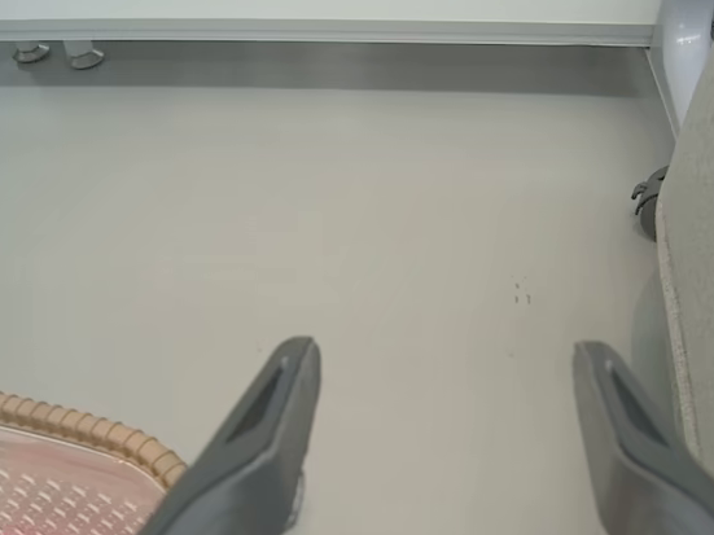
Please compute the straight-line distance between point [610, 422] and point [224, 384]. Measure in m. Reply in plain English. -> About 0.367 m, straight-line.
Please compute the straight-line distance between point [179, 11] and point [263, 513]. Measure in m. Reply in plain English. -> About 0.594 m, straight-line.
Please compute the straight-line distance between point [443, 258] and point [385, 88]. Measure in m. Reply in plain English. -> About 0.234 m, straight-line.
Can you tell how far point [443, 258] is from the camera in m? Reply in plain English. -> Looks like 0.479 m.
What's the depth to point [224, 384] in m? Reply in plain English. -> Approximately 0.426 m.
